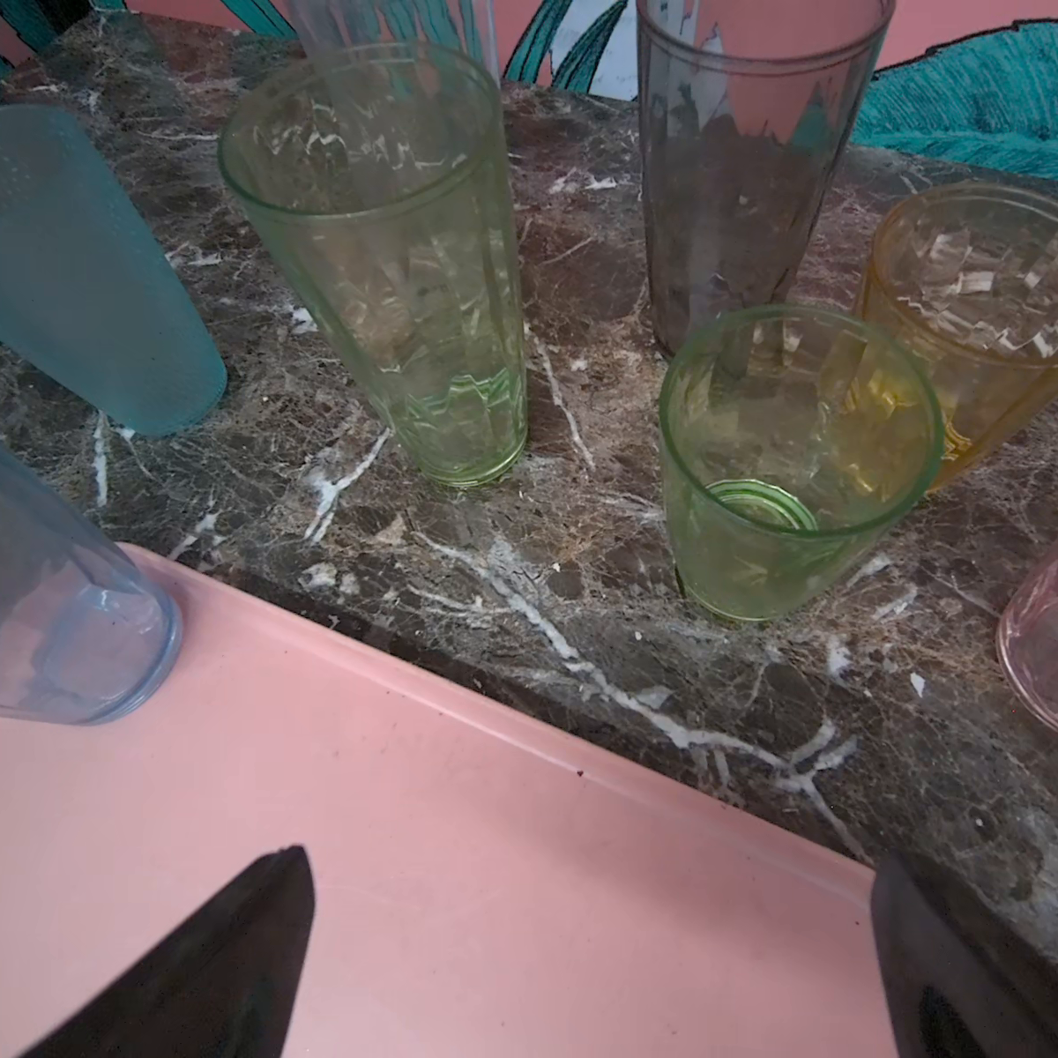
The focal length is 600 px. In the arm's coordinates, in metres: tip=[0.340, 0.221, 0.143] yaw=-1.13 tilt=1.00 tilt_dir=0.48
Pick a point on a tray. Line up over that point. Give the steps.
Tray: at (555, 905)
Where the gripper would land: (606, 905)
Gap right in the image: about -0.018 m
Gap up in the image: about 0.000 m
Image right, in the arm's axes = (cos(yaw), sin(yaw)) = (cos(-1.13), sin(-1.13)) = (0.427, -0.904)
Image up, in the arm's axes = (-sin(yaw), cos(yaw)) = (0.904, 0.427)
Move = gap right * image right + gap up * image up = -0.018 * (0.427, -0.904) + 0.000 * (0.904, 0.427) = (-0.008, 0.016) m
New position = tip + move = (0.340, 0.221) + (-0.008, 0.016) = (0.332, 0.237) m
Length of the move = sqrt((-0.008)^2 + 0.016^2) = 0.018 m
Already lined up (within 0.02 m)? 0.018 < 0.02, so yes
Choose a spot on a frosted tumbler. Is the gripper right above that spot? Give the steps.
Frosted tumbler: at (97, 295)
Where the gripper would land: (606, 905)
Gap right in the image: about -0.200 m
Gap up in the image: about 0.204 m
Image right, in the arm's axes = (cos(yaw), sin(yaw)) = (cos(-1.13), sin(-1.13)) = (0.427, -0.904)
Image up, in the arm's axes = (-sin(yaw), cos(yaw)) = (0.904, 0.427)
Move = gap right * image right + gap up * image up = -0.200 * (0.427, -0.904) + 0.204 * (0.904, 0.427) = (0.099, 0.268) m
New position = tip + move = (0.340, 0.221) + (0.099, 0.268) = (0.439, 0.489) m
Length of the move = sqrt(0.099^2 + 0.268^2) = 0.286 m
Lined up (within 0.02 m)? 0.286 >= 0.02, so no
